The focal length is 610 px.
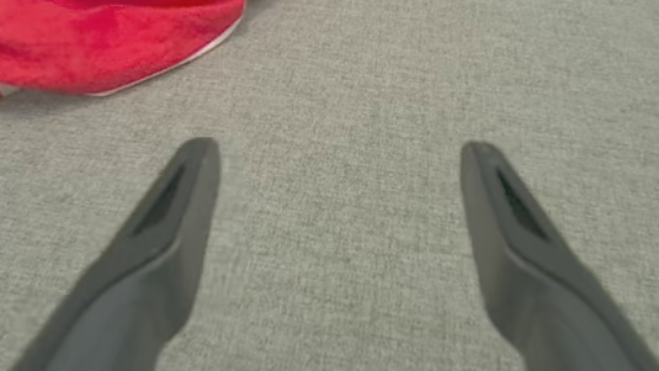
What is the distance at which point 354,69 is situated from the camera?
0.231m

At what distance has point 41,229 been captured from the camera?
7.07 inches

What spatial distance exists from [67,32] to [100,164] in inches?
2.04

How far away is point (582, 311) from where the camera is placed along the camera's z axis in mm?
73

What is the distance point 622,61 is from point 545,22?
0.120 feet

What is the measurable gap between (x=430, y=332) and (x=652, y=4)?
211mm

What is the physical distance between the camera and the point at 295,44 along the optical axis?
9.48 inches

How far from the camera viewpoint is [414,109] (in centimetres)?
21.8

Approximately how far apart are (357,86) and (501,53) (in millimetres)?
65

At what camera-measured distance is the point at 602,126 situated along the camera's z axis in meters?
0.216

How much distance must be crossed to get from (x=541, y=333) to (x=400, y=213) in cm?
11.1

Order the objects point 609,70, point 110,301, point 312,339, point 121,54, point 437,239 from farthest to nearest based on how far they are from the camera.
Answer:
point 609,70 > point 121,54 > point 437,239 > point 312,339 > point 110,301

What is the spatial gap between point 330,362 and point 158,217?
83mm

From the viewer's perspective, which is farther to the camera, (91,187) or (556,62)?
(556,62)

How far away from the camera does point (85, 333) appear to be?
0.071m

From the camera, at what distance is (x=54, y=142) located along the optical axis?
203 millimetres

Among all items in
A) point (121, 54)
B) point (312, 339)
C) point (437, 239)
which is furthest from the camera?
point (121, 54)

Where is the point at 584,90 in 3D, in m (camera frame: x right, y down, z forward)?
(0.098, -0.037, 0.229)

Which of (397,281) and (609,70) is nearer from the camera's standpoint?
(397,281)

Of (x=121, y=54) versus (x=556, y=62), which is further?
(x=556, y=62)

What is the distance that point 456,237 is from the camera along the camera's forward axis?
183 millimetres

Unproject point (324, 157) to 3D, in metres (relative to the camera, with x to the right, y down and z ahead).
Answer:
(-0.001, -0.010, 0.201)

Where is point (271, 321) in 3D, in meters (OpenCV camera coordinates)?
(-0.015, 0.036, 0.164)
